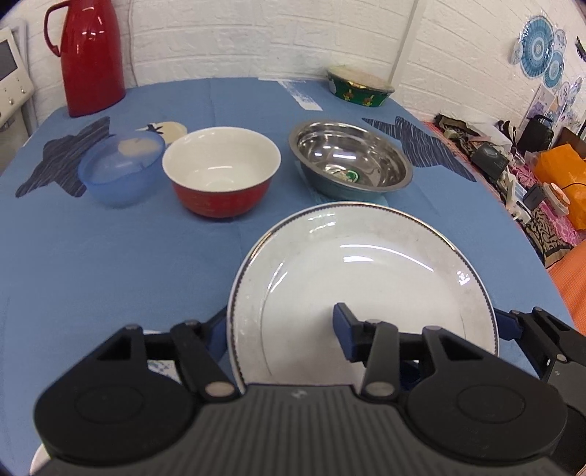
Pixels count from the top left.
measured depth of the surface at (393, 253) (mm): 197
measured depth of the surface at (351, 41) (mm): 543
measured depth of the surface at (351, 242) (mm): 194
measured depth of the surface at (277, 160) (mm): 244
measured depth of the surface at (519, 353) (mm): 213
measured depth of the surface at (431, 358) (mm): 74
